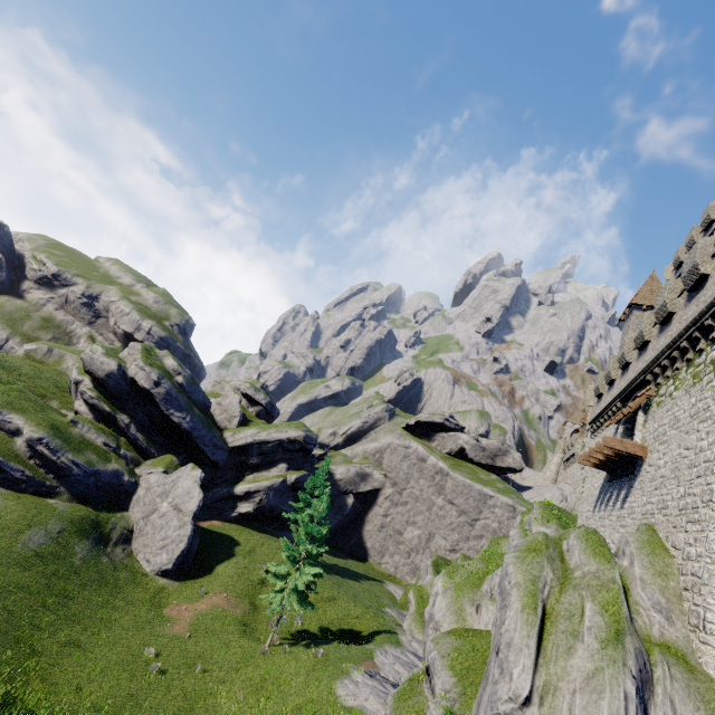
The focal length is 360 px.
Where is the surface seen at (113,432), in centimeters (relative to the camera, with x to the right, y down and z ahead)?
(-2507, 775, 3672)

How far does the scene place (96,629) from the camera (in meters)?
22.4

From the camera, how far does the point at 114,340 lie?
59125mm

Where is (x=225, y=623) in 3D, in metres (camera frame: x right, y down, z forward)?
(-9.88, 19.88, 26.67)

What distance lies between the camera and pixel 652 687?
8.99 metres

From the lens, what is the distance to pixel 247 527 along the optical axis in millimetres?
41438

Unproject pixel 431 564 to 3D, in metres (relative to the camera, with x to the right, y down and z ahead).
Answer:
(7.99, 22.30, 38.47)

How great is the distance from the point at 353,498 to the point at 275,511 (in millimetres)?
12745

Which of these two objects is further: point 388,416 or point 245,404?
point 388,416

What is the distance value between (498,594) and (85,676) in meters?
22.2

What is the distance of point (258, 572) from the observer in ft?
111

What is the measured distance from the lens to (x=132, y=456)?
36.6 m

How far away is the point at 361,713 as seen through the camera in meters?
16.5

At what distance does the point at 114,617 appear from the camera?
24047 millimetres

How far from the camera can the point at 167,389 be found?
38312 millimetres

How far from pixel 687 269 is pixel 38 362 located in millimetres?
61555

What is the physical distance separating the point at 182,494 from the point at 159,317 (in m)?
40.5

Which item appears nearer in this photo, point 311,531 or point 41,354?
point 311,531

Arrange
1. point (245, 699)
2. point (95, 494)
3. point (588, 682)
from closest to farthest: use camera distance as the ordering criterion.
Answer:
1. point (588, 682)
2. point (245, 699)
3. point (95, 494)

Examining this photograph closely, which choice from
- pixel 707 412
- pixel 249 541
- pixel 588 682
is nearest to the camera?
pixel 588 682

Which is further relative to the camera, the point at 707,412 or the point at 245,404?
the point at 245,404

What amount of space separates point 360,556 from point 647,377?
44.0 meters

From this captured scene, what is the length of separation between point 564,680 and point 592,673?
2.30 feet
